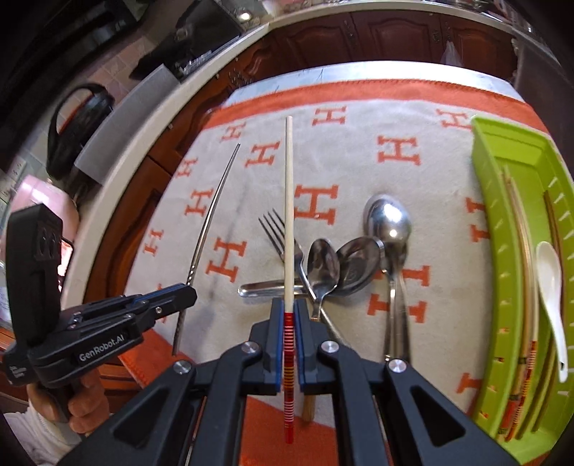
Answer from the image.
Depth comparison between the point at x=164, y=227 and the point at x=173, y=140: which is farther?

point at x=173, y=140

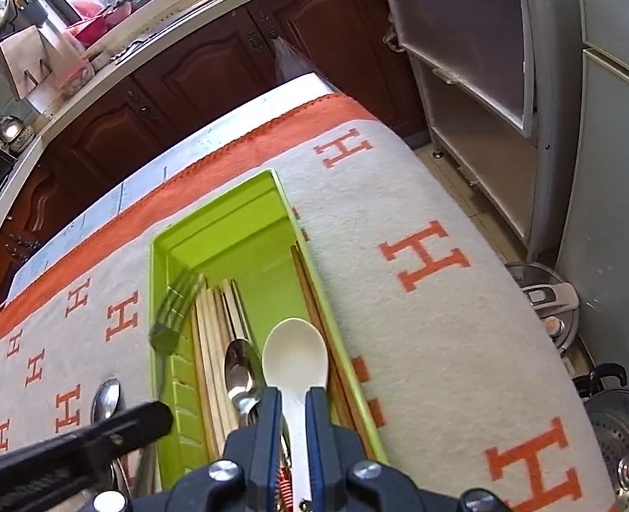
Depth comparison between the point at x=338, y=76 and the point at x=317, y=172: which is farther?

point at x=338, y=76

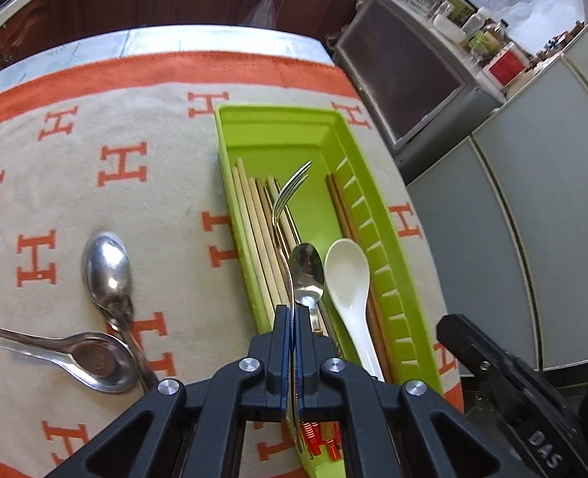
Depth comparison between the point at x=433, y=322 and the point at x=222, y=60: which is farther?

point at x=222, y=60

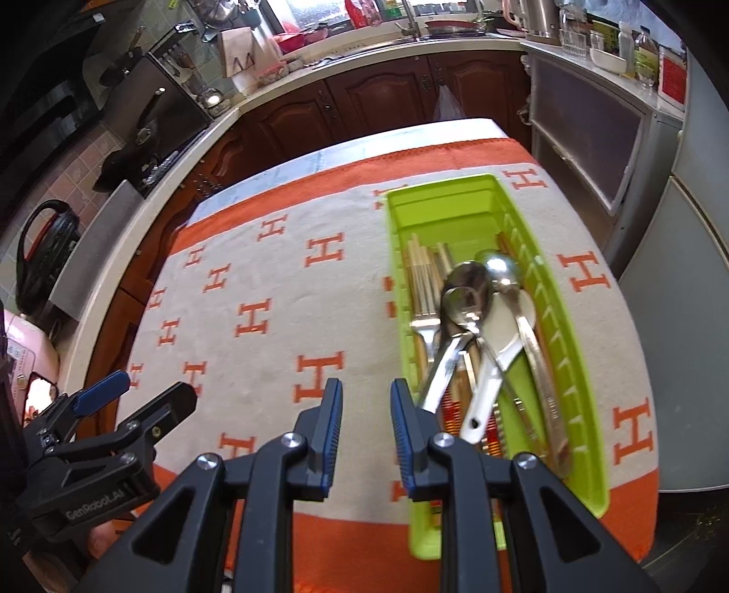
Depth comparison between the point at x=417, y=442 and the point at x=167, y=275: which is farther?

point at x=167, y=275

